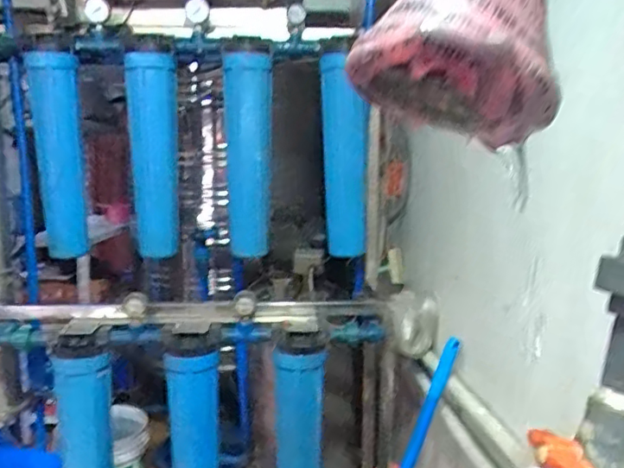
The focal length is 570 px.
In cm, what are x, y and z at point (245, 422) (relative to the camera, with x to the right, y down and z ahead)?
(-24.4, 68.8, 209.1)

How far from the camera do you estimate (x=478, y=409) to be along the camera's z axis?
107.0cm

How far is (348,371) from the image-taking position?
2.035 meters

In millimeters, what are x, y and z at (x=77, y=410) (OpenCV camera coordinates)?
(-561, 422, 1372)

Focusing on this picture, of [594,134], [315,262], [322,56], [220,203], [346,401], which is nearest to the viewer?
[594,134]

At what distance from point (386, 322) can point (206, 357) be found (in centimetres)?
47.5

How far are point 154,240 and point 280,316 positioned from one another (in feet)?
1.644

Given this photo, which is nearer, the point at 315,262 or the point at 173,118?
the point at 173,118

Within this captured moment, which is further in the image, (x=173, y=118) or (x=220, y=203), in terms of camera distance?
(x=220, y=203)

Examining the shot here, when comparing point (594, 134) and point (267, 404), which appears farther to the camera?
point (267, 404)

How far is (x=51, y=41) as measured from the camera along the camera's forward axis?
5.025 feet

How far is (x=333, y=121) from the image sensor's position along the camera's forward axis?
1.542 meters

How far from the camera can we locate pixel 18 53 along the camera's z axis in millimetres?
1548

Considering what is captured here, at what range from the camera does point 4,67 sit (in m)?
1.618

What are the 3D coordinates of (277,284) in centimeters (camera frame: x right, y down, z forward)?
(-11.9, 17.6, 199.8)

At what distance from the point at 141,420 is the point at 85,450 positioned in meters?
0.920

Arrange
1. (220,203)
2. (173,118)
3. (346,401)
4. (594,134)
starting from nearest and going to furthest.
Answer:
(594,134)
(173,118)
(346,401)
(220,203)

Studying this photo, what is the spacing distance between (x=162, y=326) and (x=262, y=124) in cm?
58.9

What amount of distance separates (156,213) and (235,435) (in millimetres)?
986

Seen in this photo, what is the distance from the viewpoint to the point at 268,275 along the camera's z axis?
2.018m

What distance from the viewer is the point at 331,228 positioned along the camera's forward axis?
1.767 meters

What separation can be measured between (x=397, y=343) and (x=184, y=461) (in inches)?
23.48

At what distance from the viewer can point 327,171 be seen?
1679 millimetres
